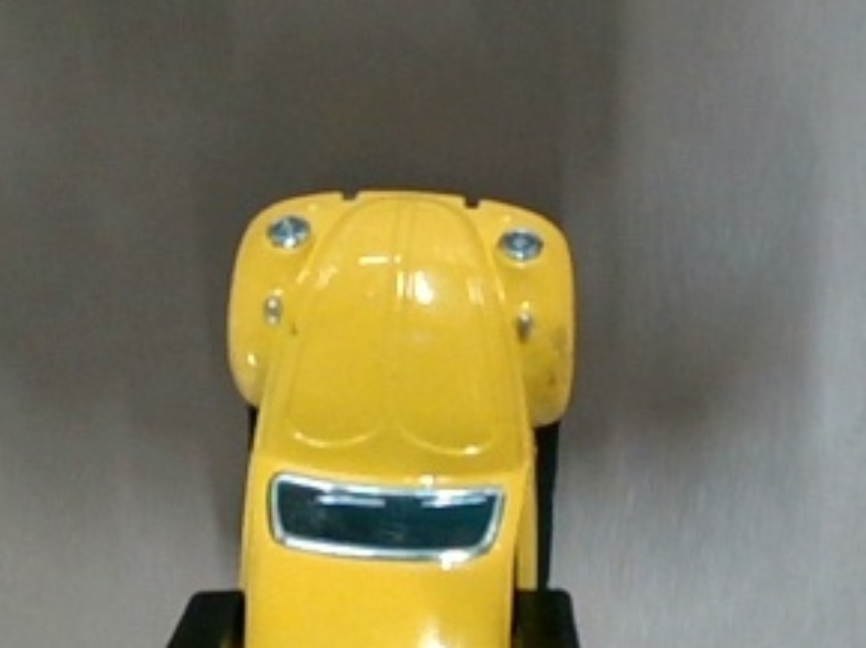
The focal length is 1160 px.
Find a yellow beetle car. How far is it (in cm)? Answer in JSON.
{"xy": [401, 318], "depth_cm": 14.2}
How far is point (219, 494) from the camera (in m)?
0.170
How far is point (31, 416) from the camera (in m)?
0.169
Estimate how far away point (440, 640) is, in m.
0.138
